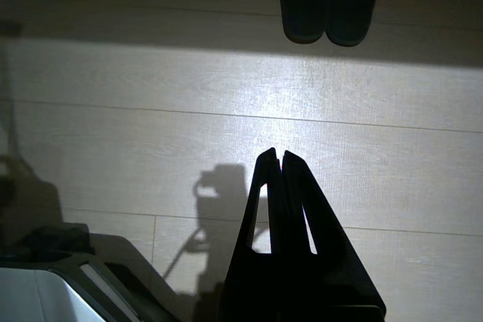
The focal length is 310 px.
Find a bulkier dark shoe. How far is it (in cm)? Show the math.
Position in the image: (342, 21)
Edge pixels: (328, 20), (370, 24)
Size in pixels = sqrt((370 - 328)**2 + (24 - 20)**2) = 42 px
Actual size ~ 7.8 cm
Depth = focal length * actual size / size in pixels = 310 * 7.8 / 42 = 57.6 cm
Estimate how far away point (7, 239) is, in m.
0.563
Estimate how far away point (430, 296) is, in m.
0.563
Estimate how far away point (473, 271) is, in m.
0.564
